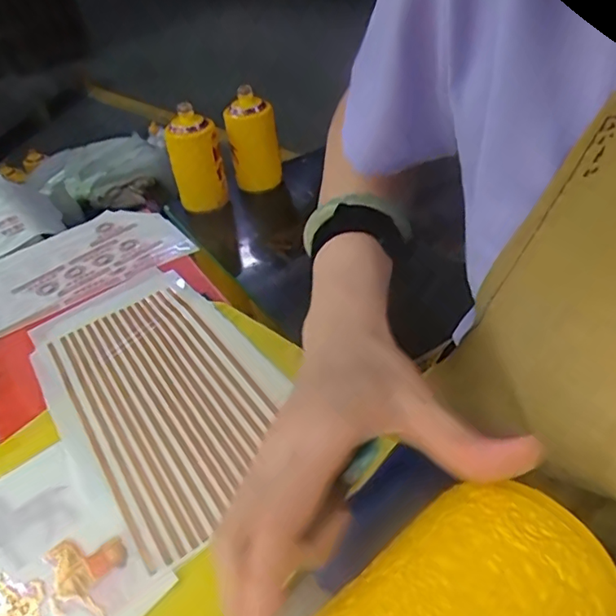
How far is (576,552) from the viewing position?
21.0 cm

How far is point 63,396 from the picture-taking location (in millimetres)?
477

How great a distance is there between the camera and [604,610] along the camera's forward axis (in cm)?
20.4

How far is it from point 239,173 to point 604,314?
95.6 centimetres

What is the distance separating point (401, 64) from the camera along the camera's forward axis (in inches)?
10.82

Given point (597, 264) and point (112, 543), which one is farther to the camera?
point (112, 543)

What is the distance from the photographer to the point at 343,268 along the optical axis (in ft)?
1.111

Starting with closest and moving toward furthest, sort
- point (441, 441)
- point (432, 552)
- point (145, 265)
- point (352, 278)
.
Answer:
point (432, 552), point (441, 441), point (352, 278), point (145, 265)

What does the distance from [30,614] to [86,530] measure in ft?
0.179

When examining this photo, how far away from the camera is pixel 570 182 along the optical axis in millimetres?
214

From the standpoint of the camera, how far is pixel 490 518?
22.1 centimetres

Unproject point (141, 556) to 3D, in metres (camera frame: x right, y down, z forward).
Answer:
(-0.106, 0.158, 0.350)

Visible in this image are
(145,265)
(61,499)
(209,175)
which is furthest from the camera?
(209,175)

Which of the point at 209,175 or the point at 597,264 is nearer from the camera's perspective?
the point at 597,264

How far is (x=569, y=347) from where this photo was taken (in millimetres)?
230

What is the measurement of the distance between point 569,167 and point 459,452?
0.403 ft

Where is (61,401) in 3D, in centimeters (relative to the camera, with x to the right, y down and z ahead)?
(-21.1, 8.0, 47.0)

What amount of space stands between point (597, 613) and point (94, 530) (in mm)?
299

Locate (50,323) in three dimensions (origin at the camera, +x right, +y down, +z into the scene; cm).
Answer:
(-25.2, 1.5, 53.9)

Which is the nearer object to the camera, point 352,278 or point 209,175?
point 352,278

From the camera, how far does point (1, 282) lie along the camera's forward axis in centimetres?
60.4

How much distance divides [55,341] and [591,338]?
18.21 inches

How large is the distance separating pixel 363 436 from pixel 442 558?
57 millimetres
